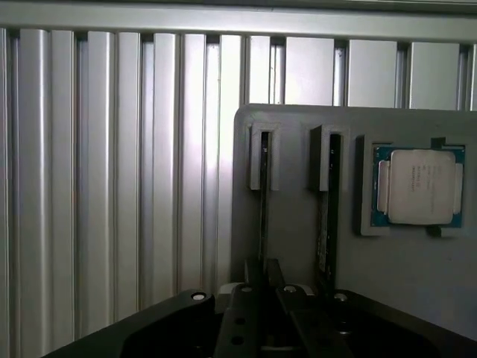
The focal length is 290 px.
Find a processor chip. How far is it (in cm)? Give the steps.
Location: (417, 187)
Opposite edges: (374, 186), (461, 188)
Apparent span = √((461 - 374)² + (188 - 186)²) = 87 px
Actual span ≈ 5.1 cm
Depth = focal length · actual span / apparent span = 290 · 5.1 / 87 = 17.0 cm
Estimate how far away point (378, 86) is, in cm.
18.1
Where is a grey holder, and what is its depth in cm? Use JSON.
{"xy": [298, 247], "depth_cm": 17.6}
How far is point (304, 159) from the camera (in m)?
0.174
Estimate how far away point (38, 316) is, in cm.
18.3
